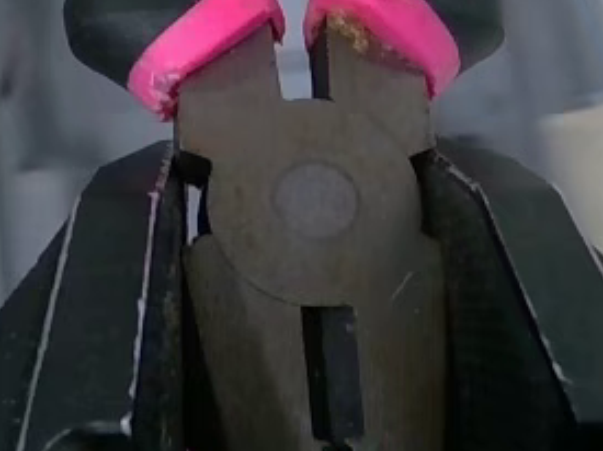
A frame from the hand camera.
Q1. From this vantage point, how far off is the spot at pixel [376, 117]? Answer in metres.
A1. 0.087 metres

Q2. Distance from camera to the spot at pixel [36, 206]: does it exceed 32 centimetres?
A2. No

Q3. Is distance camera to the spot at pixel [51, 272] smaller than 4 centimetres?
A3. No

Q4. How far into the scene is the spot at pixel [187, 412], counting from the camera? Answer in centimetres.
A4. 7.7 centimetres

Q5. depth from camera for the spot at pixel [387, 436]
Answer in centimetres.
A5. 7.7 centimetres

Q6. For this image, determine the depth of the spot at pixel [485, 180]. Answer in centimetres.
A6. 7.9 centimetres

